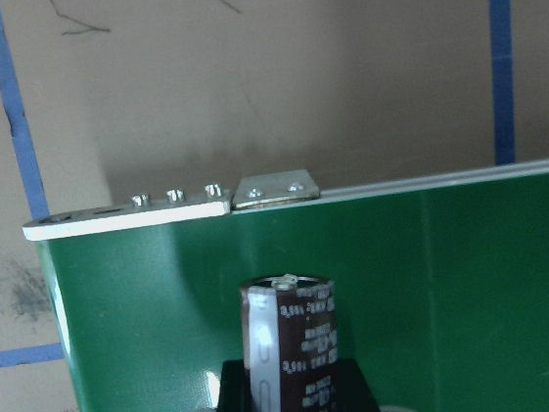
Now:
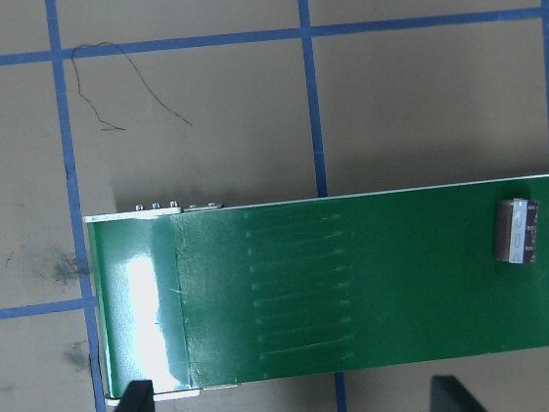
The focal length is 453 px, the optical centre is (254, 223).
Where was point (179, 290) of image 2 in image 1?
hidden
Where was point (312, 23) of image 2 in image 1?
out of view
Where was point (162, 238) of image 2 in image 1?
[200, 263]
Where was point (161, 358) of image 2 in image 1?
out of view
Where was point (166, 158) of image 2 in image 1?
[194, 84]
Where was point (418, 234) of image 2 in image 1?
out of view
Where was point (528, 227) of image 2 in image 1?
out of view
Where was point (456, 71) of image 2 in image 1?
out of view
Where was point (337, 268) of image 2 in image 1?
out of view
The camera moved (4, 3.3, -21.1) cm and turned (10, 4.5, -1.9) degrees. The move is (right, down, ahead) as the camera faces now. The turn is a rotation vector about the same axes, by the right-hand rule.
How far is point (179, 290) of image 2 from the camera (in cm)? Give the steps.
Same point in image 1: hidden, so can't triangulate
Depth by eye ~ 38.2 cm
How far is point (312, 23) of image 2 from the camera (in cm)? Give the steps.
Same point in image 1: out of view, so can't triangulate
Depth by eye ~ 44.4 cm
